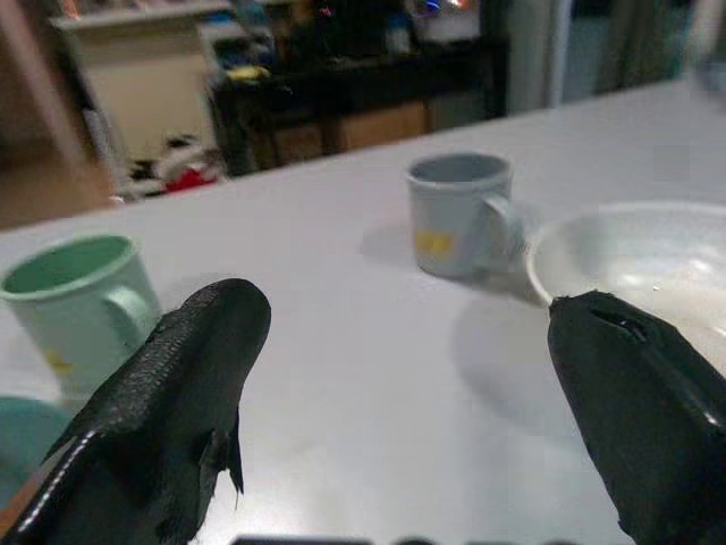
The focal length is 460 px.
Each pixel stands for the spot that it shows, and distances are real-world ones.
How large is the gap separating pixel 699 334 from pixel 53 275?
39.0cm

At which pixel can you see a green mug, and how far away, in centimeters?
(78, 302), 24.9 centimeters

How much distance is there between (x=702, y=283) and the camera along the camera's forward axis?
0.872ft

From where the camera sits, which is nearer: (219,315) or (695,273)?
(219,315)

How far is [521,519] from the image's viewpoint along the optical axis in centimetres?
19.0

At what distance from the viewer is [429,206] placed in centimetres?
31.7

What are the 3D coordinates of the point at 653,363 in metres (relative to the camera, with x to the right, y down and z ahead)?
(0.043, 0.013, 0.068)

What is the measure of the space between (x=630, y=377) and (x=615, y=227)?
0.246 meters

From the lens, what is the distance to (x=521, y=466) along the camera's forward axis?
0.691ft

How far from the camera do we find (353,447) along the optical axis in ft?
0.756

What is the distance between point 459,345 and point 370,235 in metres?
0.165

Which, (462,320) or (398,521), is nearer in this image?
(398,521)

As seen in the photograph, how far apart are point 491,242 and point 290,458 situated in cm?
19.1

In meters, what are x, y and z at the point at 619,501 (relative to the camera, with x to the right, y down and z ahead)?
(0.042, 0.037, 0.076)

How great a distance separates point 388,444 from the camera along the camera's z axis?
0.230 meters

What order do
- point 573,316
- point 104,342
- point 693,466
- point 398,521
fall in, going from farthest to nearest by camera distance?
1. point 104,342
2. point 398,521
3. point 573,316
4. point 693,466

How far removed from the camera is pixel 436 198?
311mm

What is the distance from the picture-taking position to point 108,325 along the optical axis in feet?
0.855
